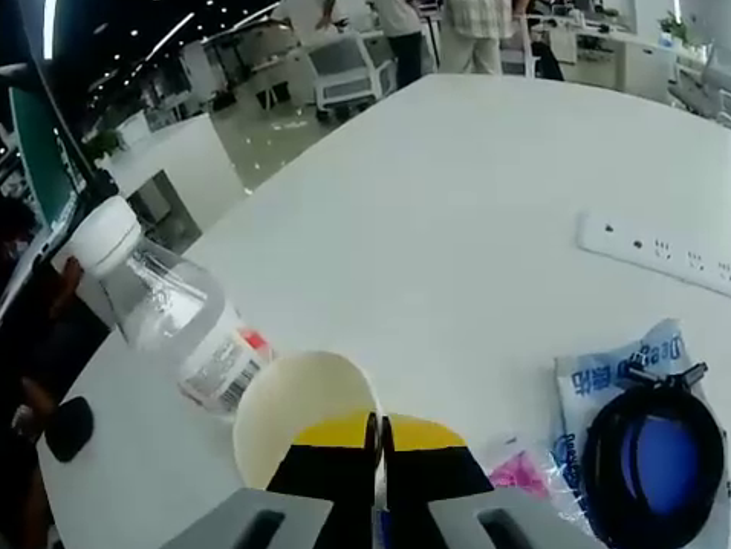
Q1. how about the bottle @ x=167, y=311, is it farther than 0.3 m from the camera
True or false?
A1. false

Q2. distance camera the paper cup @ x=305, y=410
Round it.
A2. 0.13 m from the camera.

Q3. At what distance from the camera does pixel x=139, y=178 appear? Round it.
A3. Approximately 1.32 m.

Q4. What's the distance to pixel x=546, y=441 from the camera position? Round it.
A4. 0.15 m.

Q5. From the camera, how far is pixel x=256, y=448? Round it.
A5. 0.12 m from the camera.

